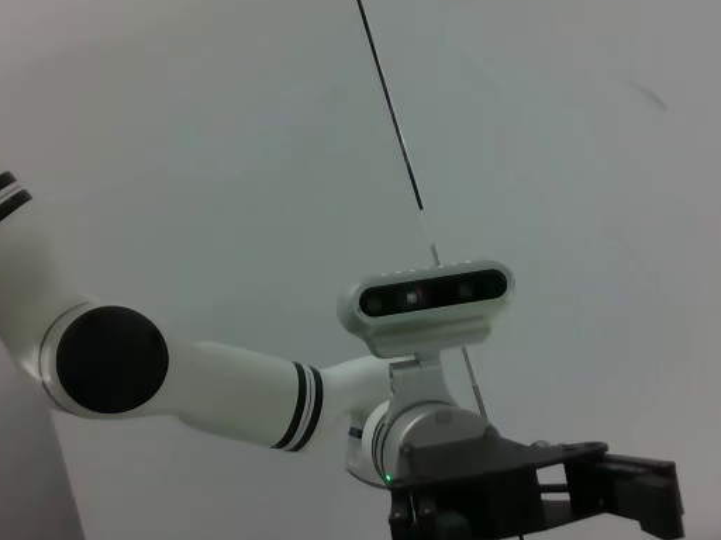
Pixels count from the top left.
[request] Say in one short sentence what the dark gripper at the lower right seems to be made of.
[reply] It seems to be made of black plastic.
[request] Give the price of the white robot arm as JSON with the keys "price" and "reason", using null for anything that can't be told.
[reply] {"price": null, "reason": "The photo doesn't show what the robot arm cost."}
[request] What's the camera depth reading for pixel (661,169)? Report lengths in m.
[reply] 0.776
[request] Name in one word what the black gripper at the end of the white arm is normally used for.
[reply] Grasping
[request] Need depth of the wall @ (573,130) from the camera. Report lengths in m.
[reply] 0.780
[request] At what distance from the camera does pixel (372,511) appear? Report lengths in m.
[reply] 0.766
